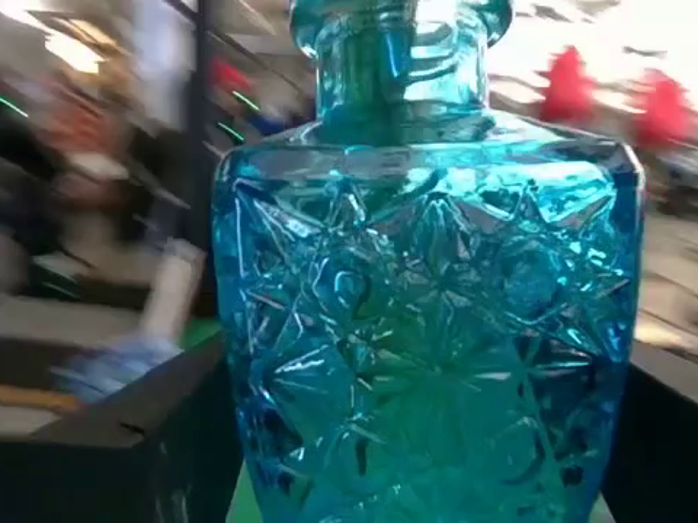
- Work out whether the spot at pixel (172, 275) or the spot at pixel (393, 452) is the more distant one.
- The spot at pixel (172, 275) lies farther out.
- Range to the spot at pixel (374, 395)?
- Looks like 6.9 cm.
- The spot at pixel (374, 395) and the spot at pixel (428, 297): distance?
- They're about 1.7 cm apart.
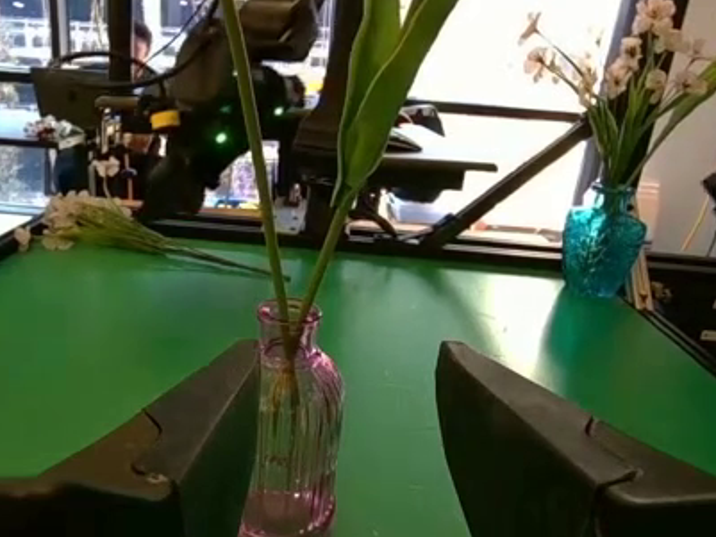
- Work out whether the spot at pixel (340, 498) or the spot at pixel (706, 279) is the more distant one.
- The spot at pixel (706, 279) lies farther out.
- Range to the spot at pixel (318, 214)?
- Looks like 76.1 cm.
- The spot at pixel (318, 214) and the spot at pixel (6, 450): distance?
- They're about 49.3 cm apart.
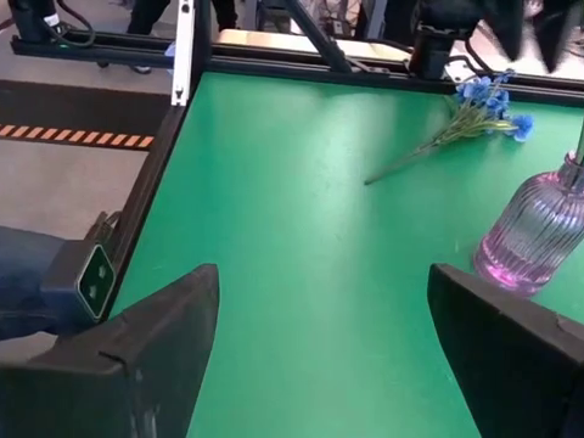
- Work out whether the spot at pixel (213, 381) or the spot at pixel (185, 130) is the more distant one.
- The spot at pixel (185, 130) lies farther out.
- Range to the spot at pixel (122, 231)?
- Looks like 36.9 cm.
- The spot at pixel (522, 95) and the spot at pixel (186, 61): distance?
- They're about 53.2 cm apart.
